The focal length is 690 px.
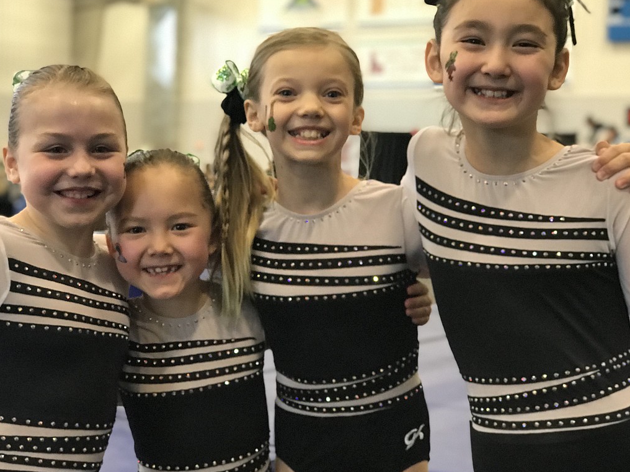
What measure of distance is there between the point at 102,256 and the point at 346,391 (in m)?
0.63

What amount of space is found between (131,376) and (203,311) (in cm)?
21

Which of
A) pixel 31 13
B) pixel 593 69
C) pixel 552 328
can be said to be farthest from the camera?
pixel 31 13

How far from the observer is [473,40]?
53.3 inches

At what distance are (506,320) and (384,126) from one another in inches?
236

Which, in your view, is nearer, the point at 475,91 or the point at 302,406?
the point at 475,91

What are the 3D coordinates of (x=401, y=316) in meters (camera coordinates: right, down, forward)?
(0.20, 0.19, 1.63)

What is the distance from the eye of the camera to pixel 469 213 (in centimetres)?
140

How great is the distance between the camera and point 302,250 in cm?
161

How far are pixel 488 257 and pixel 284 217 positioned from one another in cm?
52

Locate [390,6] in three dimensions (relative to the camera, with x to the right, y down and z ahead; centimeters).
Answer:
(78, -237, 711)

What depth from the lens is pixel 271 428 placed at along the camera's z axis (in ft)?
9.03

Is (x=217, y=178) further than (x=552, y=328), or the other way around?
(x=217, y=178)

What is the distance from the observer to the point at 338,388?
158cm

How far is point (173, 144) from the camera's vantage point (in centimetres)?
873

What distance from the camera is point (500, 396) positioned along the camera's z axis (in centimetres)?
136

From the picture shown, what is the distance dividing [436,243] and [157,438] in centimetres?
75

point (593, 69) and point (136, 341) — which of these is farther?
point (593, 69)

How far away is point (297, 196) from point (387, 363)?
1.47 feet

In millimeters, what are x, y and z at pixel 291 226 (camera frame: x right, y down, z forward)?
(-57, -23, 1642)

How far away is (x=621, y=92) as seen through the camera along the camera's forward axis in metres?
6.09

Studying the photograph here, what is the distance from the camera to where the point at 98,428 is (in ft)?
4.76

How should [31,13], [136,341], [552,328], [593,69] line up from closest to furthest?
1. [552,328]
2. [136,341]
3. [593,69]
4. [31,13]
